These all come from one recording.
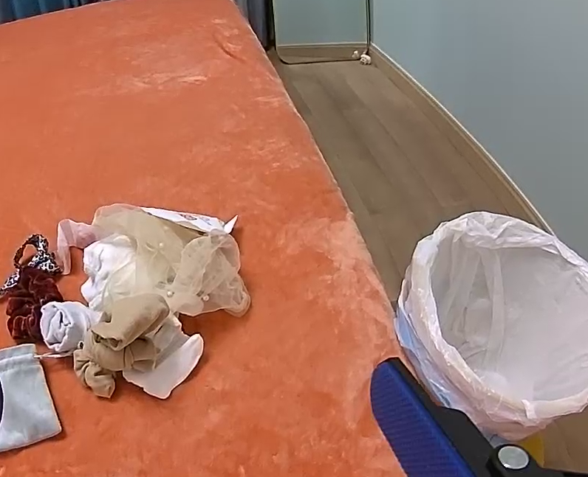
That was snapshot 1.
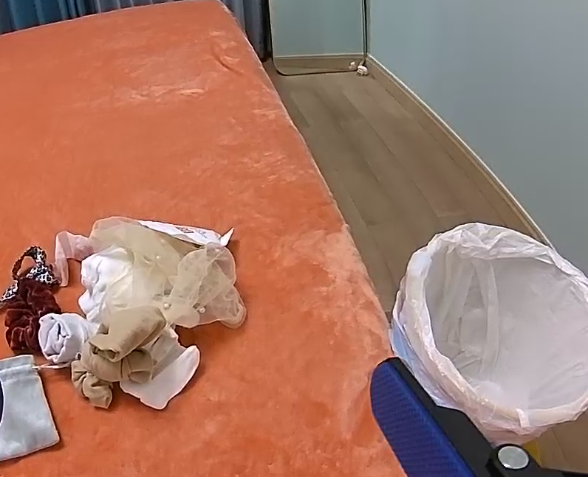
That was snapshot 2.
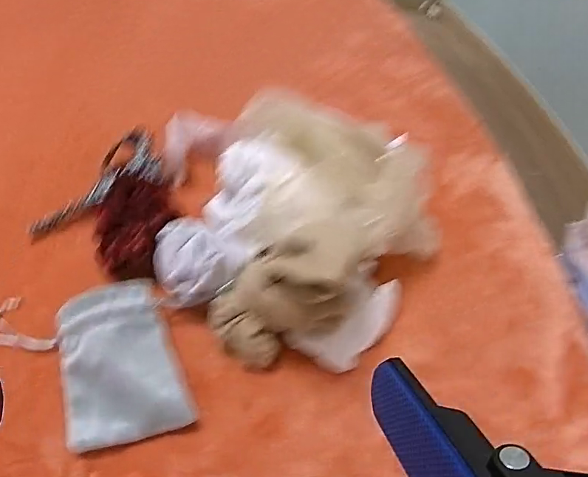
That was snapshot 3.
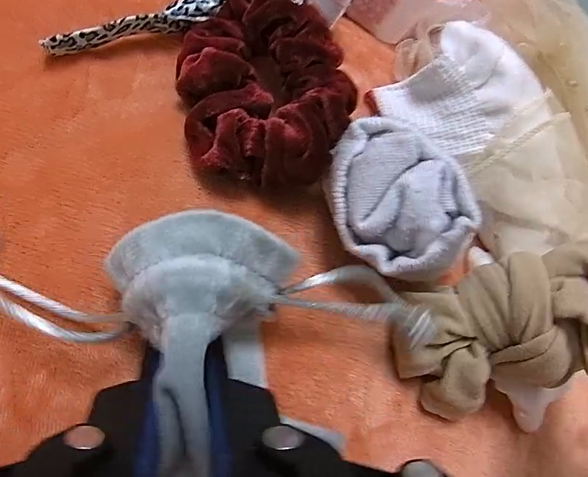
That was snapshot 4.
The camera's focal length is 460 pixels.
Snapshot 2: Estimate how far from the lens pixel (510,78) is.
1.233 metres.

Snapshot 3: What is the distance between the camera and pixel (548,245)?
0.377 metres.

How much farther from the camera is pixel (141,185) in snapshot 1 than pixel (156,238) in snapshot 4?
0.473 metres.

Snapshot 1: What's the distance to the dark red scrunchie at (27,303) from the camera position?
0.408 metres.

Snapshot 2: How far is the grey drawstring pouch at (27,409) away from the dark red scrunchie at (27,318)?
0.112 metres.

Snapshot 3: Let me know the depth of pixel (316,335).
0.269 metres.

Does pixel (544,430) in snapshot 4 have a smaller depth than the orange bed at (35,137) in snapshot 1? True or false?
True.

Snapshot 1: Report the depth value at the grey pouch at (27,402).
0.328 metres.

